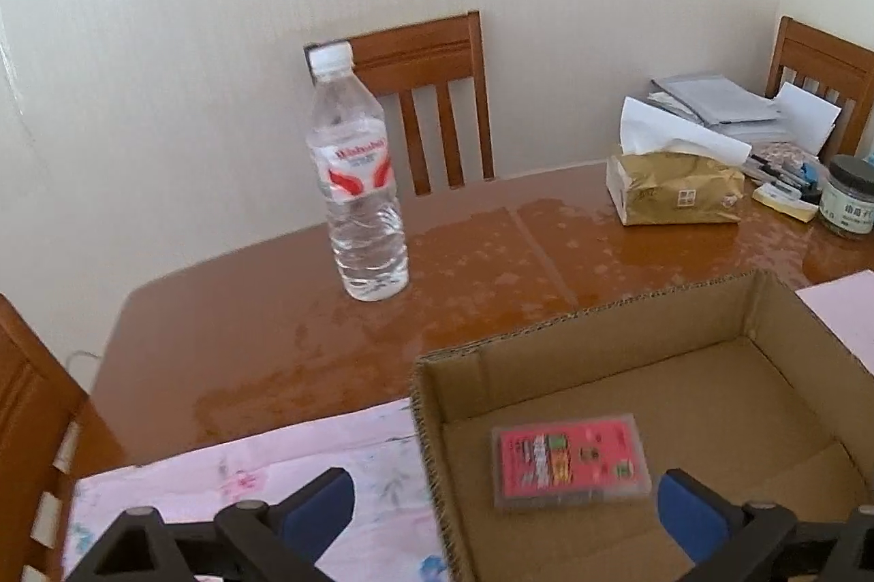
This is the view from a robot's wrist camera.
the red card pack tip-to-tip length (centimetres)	9
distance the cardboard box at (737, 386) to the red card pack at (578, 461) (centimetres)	13
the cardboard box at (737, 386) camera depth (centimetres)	32
